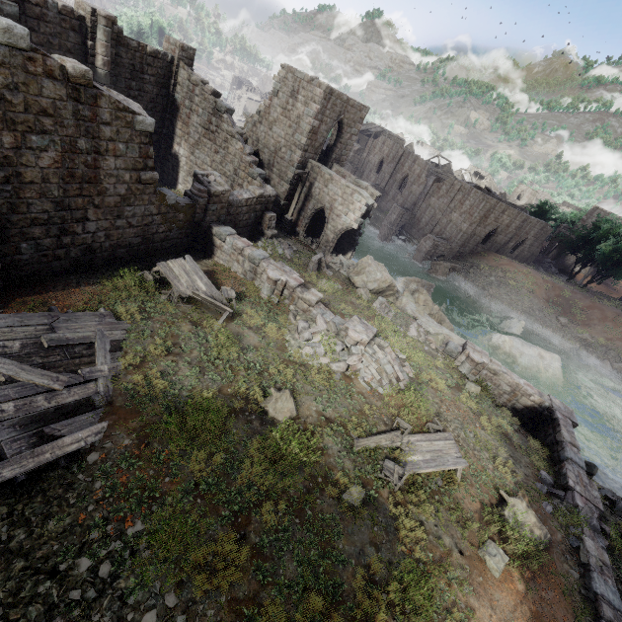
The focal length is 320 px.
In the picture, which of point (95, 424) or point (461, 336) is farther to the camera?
point (461, 336)

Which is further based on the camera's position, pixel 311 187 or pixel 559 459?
pixel 311 187

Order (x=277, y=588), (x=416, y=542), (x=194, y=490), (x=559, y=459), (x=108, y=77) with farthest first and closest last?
(x=108, y=77) > (x=559, y=459) > (x=416, y=542) > (x=194, y=490) > (x=277, y=588)

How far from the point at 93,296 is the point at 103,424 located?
546 cm

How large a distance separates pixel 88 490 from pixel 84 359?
355 centimetres

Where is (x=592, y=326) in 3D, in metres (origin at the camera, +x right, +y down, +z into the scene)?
(32.10, 1.73, 35.97)

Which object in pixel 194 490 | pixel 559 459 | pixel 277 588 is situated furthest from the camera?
pixel 559 459

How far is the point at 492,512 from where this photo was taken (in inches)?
383

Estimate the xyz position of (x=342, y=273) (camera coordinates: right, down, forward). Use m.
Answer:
(2.15, -2.57, 21.86)

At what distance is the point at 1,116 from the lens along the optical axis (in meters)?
7.96

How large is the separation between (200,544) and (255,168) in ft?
62.2

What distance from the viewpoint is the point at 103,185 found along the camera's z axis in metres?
11.0

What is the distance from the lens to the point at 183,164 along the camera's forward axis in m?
22.0

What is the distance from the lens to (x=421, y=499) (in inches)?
367

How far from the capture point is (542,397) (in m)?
15.9

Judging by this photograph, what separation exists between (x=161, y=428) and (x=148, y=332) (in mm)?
3868

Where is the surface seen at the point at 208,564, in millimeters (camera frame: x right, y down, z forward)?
(-2073, 5136, 6412)

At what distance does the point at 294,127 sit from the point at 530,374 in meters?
26.8

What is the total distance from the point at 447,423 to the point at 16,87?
664 inches

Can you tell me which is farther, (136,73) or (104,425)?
(136,73)

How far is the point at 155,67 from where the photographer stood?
1892cm

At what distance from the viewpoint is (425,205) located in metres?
47.5

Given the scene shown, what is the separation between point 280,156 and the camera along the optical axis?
2342 centimetres
